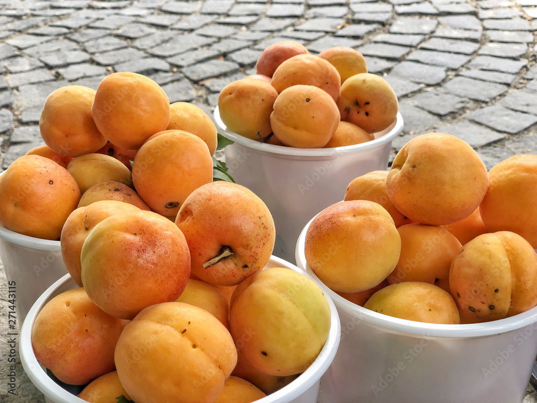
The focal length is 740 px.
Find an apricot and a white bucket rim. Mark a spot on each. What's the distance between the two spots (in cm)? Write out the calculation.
Apricot: pixel (134, 263), depth ≈ 37.5 cm
White bucket rim: pixel (311, 151), depth ≈ 54.6 cm
Offset in the image plane ≈ 12.1 cm
Depth offset = 54.6 − 37.5 = 17.1 cm
Straight-line distance = √(offset in the image plane² + depth offset²) = √(12.1² + 17.1²) = 20.9 cm
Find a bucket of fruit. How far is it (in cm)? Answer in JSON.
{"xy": [306, 131], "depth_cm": 54.6}
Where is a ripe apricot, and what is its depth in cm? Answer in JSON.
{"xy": [130, 109], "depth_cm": 47.1}
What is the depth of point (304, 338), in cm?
38.4
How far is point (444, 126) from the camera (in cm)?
80.2
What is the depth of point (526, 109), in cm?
82.5
